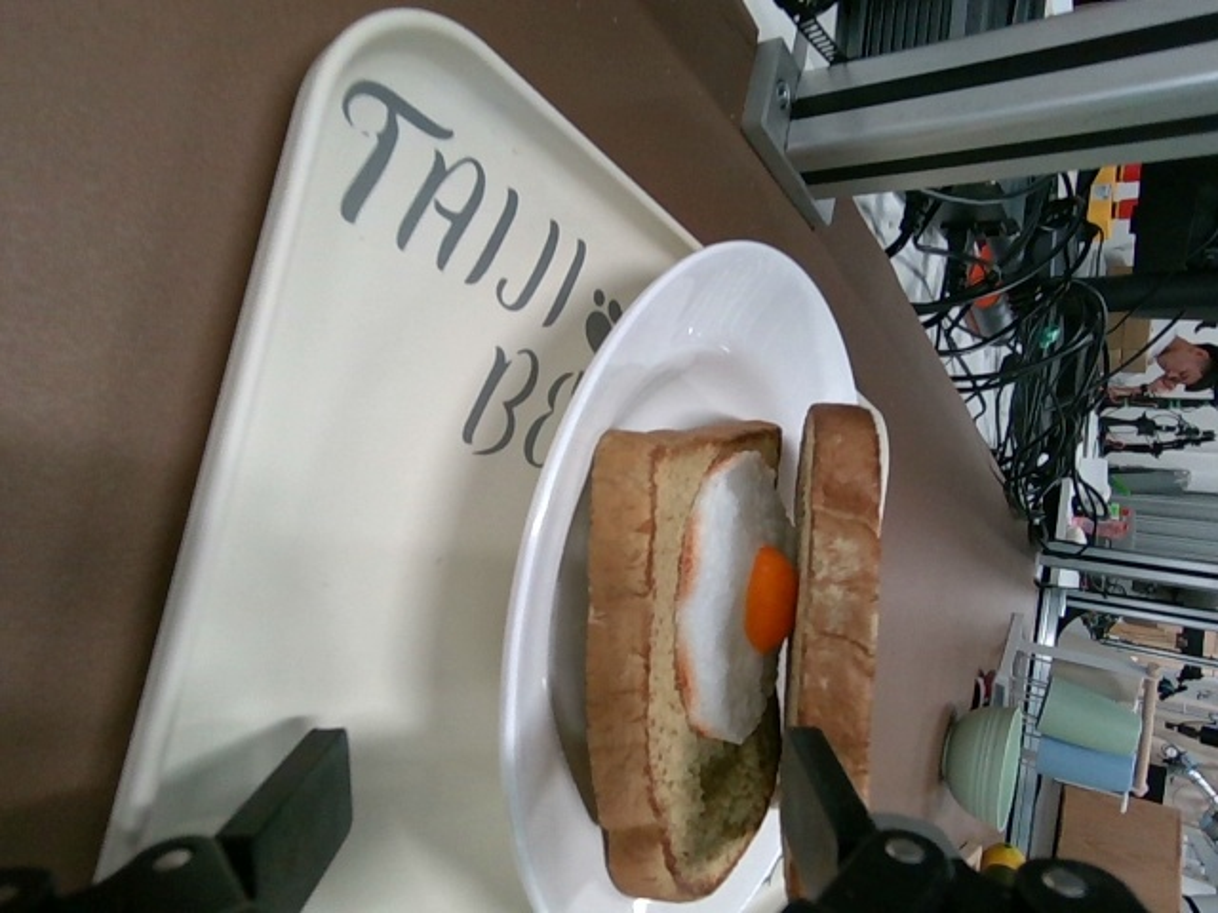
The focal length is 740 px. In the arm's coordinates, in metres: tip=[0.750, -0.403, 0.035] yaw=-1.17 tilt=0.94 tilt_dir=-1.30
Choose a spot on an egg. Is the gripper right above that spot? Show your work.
Egg: at (737, 518)
Going straight down, the gripper lands at: (533, 728)
Gap right in the image ≈ 0.079 m
Gap up in the image ≈ 0.034 m
Image right, in the arm's axes = (cos(yaw), sin(yaw)) = (cos(-1.17), sin(-1.17)) = (0.390, -0.921)
Image up, in the arm's axes = (-sin(yaw), cos(yaw)) = (0.921, 0.390)
Move = gap right · image right + gap up · image up = 0.079 · (0.390, -0.921) + 0.034 · (0.921, 0.390) = (0.062, -0.059) m
Goal = tip + move = (0.750, -0.403) + (0.062, -0.059) = (0.812, -0.462) m
Distance to move = √(0.062² + (-0.059)²) = 0.086 m
Lined up (within 0.02 m)? 0.086 ≥ 0.02, so no
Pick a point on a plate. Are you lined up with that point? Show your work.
Plate: at (733, 337)
Going straight down, the gripper lands at: (533, 728)
Gap right in the image ≈ 0.115 m
Gap up in the image ≈ 0.086 m
Image right, in the arm's axes = (cos(yaw), sin(yaw)) = (cos(-1.17), sin(-1.17)) = (0.390, -0.921)
Image up, in the arm's axes = (-sin(yaw), cos(yaw)) = (0.921, 0.390)
Move = gap right · image right + gap up · image up = 0.115 · (0.390, -0.921) + 0.086 · (0.921, 0.390) = (0.124, -0.072) m
Goal = tip + move = (0.750, -0.403) + (0.124, -0.072) = (0.874, -0.475) m
Distance to move = √(0.124² + (-0.072)²) = 0.143 m
Lined up (within 0.02 m)? 0.143 ≥ 0.02, so no
